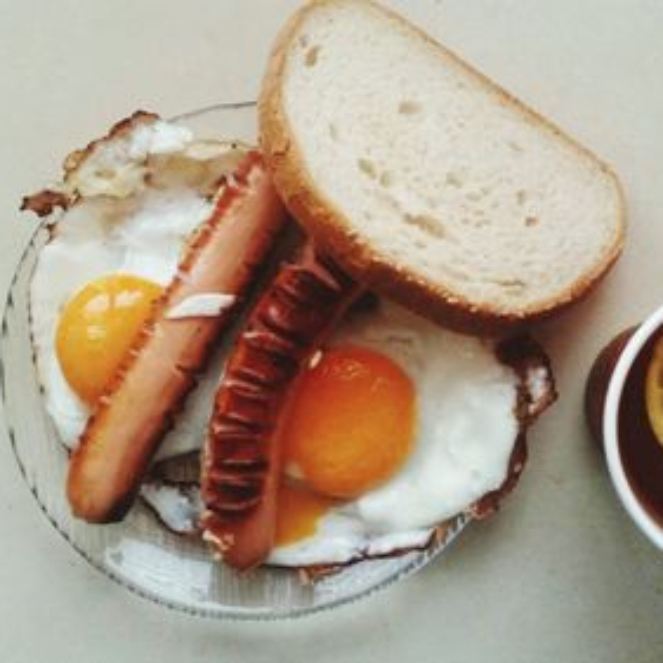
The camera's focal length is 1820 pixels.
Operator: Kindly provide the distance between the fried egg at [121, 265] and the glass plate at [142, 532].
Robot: about 3.3in
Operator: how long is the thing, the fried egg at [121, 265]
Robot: about 4.2in
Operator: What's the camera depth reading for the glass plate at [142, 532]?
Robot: about 22.8in
